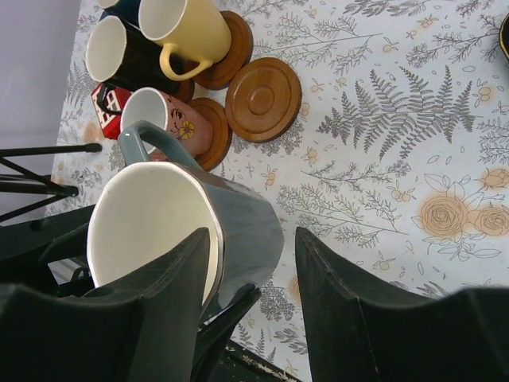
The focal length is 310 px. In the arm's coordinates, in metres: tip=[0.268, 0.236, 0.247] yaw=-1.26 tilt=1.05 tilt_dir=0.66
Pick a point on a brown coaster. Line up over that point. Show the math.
Brown coaster: pixel (264, 95)
Spot straight below the gripper: (251, 234)
Gap right in the picture ~ -0.115 m (measured in the arm's xy plane; from this camera angle, the point appears right of the landing spot)
Gap up in the picture ~ 0.167 m
Picture right, in the arm's axes = (cos(yaw), sin(yaw)) = (cos(-1.26), sin(-1.26)) = (0.306, -0.952)
Picture up, in the arm's axes = (-sin(yaw), cos(yaw)) = (0.952, 0.306)
Move = gap right * picture right + gap up * picture up = -0.115 * (0.306, -0.952) + 0.167 * (0.952, 0.306) = (0.124, 0.161) m
Goal = tip + move = (0.268, 0.236) + (0.124, 0.161) = (0.392, 0.397) m
Distance to move = sqrt(0.124**2 + 0.161**2) = 0.203 m
Lined up before the move (within 0.02 m)? 0.203 >= 0.02, so no
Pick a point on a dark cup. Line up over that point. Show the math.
Dark cup: pixel (121, 57)
Spot straight below the gripper: (251, 234)
Gap right in the picture ~ -0.257 m
Gap up in the picture ~ 0.207 m
Picture right, in the arm's axes = (cos(yaw), sin(yaw)) = (cos(-1.26), sin(-1.26)) = (0.306, -0.952)
Picture up, in the arm's axes = (-sin(yaw), cos(yaw)) = (0.952, 0.306)
Move = gap right * picture right + gap up * picture up = -0.257 * (0.306, -0.952) + 0.207 * (0.952, 0.306) = (0.118, 0.308) m
Goal = tip + move = (0.268, 0.236) + (0.118, 0.308) = (0.386, 0.544) m
Distance to move = sqrt(0.118**2 + 0.308**2) = 0.330 m
Lined up before the move (within 0.02 m)? 0.330 >= 0.02, so no
